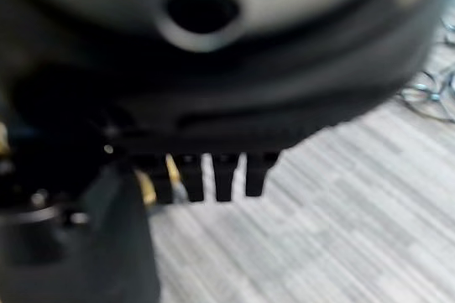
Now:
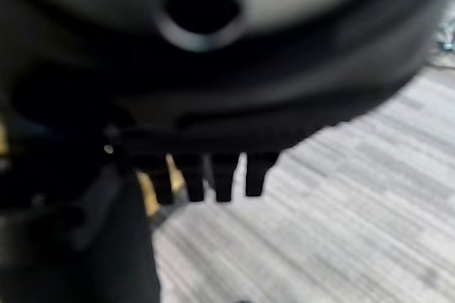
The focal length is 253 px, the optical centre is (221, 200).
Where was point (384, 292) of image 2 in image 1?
out of view
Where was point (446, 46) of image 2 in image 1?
[433, 96]
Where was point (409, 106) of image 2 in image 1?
[389, 149]
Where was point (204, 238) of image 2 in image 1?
[175, 252]
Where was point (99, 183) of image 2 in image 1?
on the gripper
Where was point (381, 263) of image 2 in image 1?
[340, 299]
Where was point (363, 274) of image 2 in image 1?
out of view
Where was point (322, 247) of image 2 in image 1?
[288, 276]
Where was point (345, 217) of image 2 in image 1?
[314, 250]
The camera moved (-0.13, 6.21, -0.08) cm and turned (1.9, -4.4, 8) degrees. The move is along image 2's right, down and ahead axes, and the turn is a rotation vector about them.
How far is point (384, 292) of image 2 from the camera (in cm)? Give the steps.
In image 1: out of view, so can't triangulate
Depth ≈ 49.3 cm
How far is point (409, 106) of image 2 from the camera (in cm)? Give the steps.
In image 1: (389, 149)
Lens distortion: small
Corrected for the turn = (389, 149) rotated by (-1.9, 4.4, -8) degrees = (408, 130)
Parallax in y = 130 − 106 = 24 px
Pixels from centre = 130 − 200 = -70 px
Depth = (focal length × move down − pixels from centre × move ahead) ÷ parallax = (253 × 6.21 − (-70) × (-0.08)) ÷ 24 = (1571.13 − 5.6) ÷ 24 = 1565.53 ÷ 24 = 65.2 cm
